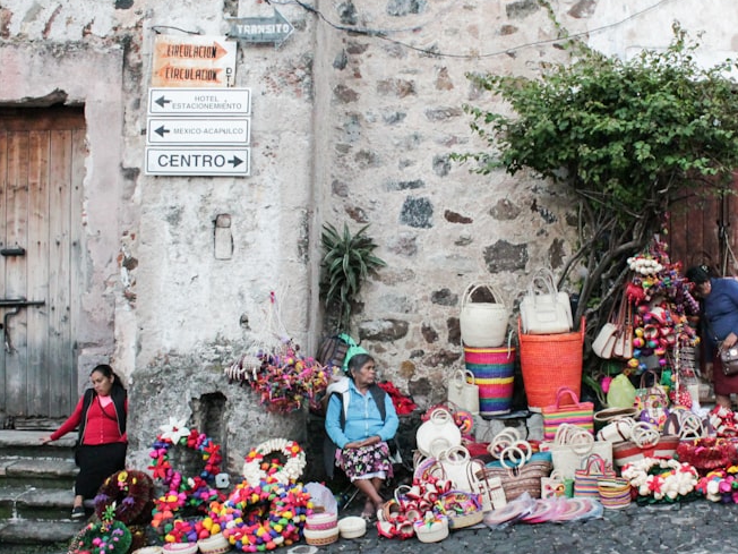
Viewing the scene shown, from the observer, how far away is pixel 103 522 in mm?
4441

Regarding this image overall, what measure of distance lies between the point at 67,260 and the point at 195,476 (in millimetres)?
1906

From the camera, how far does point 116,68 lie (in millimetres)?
5814

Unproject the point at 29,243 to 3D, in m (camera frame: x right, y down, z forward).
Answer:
(-2.40, -0.24, 5.99)

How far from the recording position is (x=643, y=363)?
5.53 metres

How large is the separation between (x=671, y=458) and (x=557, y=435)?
70cm

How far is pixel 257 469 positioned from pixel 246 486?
0.12 m

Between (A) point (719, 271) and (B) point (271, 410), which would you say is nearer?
(B) point (271, 410)

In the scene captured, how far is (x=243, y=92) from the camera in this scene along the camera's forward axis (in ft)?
17.4

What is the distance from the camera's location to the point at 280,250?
521cm

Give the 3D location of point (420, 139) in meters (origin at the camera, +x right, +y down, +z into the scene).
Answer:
(0.38, -1.00, 6.03)

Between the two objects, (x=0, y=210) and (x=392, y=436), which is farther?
(x=0, y=210)

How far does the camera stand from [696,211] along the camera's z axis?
6.03 m

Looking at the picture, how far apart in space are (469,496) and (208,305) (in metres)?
2.00

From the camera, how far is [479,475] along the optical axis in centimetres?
469

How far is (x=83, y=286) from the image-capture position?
5903mm

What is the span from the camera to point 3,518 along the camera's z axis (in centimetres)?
520

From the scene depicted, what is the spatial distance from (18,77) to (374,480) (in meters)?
3.69

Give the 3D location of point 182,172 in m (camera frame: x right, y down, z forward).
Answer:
(-1.17, -0.65, 5.27)

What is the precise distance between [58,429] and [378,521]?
90.7 inches
